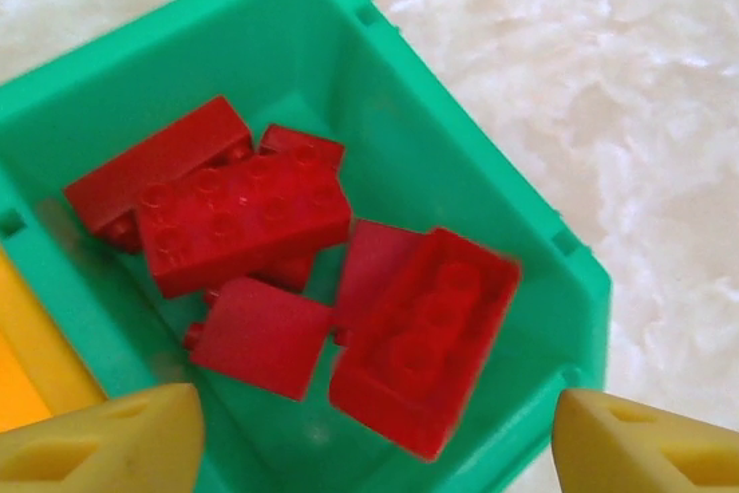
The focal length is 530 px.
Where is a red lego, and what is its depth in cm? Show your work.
Position in the image: (404, 377)
Endpoints: (379, 432), (468, 241)
Apparent span = sqrt((468 - 379)^2 + (432 - 241)^2) = 211 px
True span ≈ 6.0 cm
Depth = focal length * true span / apparent span = 530 * 6.0 / 211 = 15.1 cm
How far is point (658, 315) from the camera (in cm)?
23.3
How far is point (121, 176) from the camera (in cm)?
17.5
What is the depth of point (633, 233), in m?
0.241
